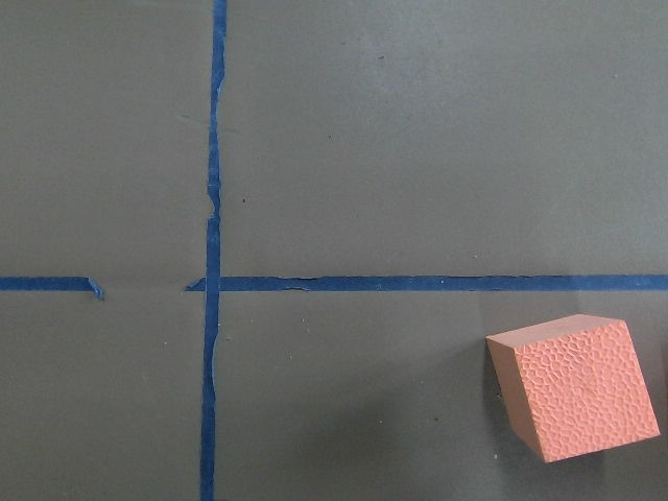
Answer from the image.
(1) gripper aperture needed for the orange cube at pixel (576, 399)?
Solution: 7.6cm
